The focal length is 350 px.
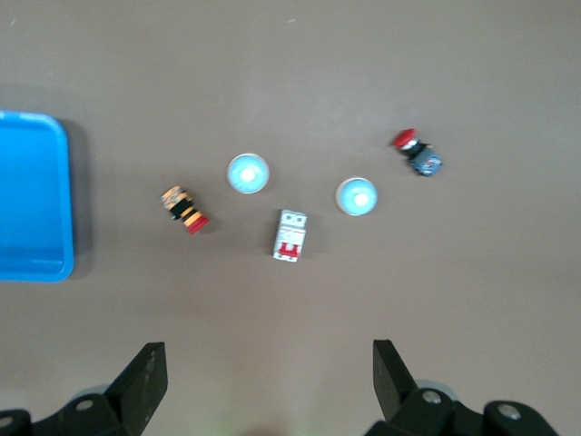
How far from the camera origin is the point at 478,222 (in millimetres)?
612

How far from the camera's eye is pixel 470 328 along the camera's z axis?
65.7 centimetres

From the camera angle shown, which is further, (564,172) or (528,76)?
(564,172)

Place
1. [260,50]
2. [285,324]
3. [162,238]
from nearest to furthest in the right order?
[260,50]
[162,238]
[285,324]

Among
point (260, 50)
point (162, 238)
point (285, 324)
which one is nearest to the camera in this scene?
point (260, 50)

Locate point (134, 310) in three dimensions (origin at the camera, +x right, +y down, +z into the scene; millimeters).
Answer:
(-278, 160, 616)

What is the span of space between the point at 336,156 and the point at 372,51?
6.72 inches

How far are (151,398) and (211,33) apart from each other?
0.53m

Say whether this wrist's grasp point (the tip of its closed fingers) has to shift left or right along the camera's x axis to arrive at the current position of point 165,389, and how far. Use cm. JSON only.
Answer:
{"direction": "left", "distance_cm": 4.3}

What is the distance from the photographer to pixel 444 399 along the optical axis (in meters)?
0.10

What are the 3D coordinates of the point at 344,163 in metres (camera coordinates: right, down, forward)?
(0.086, -0.093, 0.579)

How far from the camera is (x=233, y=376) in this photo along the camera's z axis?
653 mm

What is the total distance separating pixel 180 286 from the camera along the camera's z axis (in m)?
0.61

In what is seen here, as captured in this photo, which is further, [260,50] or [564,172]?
[564,172]

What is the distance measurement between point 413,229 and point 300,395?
380mm

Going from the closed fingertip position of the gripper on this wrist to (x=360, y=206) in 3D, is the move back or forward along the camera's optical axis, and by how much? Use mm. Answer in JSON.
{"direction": "forward", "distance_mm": 392}

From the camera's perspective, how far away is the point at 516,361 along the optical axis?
0.68 m

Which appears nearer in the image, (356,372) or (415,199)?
(415,199)

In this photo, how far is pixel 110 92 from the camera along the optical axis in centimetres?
53.7

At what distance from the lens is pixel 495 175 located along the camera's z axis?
0.60 metres

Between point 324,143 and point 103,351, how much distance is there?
540 millimetres

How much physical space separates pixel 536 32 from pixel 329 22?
32.9 cm

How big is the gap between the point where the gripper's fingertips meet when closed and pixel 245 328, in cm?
49.5

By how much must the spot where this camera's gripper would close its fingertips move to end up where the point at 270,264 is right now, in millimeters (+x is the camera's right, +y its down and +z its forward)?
(-28, 19, 446)

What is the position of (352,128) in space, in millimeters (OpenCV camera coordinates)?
(97, -147, 568)

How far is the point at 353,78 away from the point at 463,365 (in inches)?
22.41

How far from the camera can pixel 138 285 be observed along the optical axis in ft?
1.99
